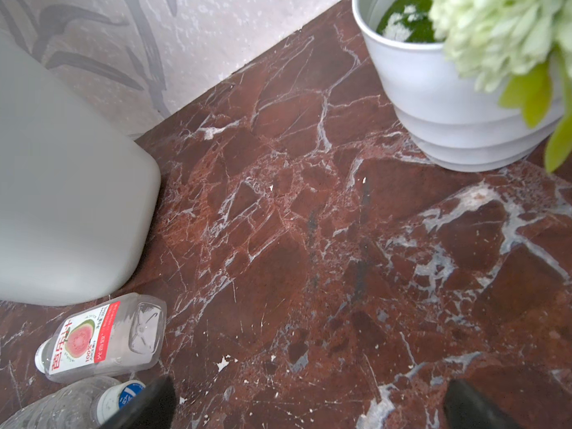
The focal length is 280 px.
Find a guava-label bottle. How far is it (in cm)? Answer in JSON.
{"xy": [107, 340], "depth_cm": 25.1}
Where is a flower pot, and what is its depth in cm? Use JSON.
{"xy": [469, 134], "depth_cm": 15.5}
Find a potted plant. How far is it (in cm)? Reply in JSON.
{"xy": [478, 99], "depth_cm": 13.0}
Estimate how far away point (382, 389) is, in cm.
17.8
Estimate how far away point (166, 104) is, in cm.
49.7
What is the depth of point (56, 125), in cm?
27.4
